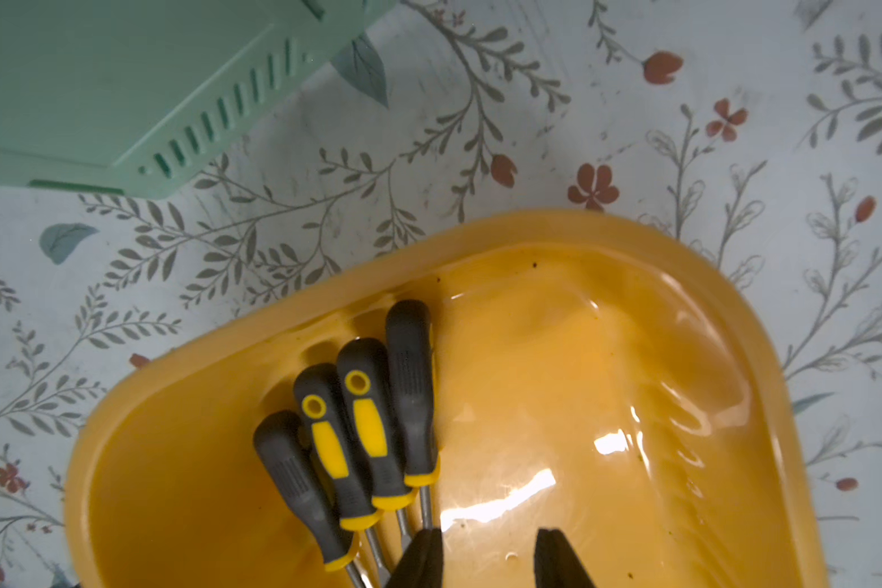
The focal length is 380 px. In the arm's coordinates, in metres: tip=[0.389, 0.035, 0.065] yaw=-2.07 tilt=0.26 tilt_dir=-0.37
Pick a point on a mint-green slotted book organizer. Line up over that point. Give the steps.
Mint-green slotted book organizer: pixel (115, 90)
Where the gripper would land: (499, 439)
Gap right in the picture ≈ -0.090 m
Gap up in the picture ≈ 0.102 m
Picture right, in the arm's axes = (cos(yaw), sin(yaw)) = (cos(-2.07), sin(-2.07)) = (-0.479, -0.878)
Picture up, in the arm's axes = (-sin(yaw), cos(yaw)) = (0.878, -0.479)
Move = gap right × picture right + gap up × picture up = -0.090 × (-0.479, -0.878) + 0.102 × (0.878, -0.479) = (0.133, 0.030) m
Goal = tip + move = (0.389, 0.035) + (0.133, 0.030) = (0.522, 0.065) m
Length of the move = √(0.133² + 0.030²) = 0.136 m
Already lined up (within 0.02 m)? 0.136 ≥ 0.02, so no
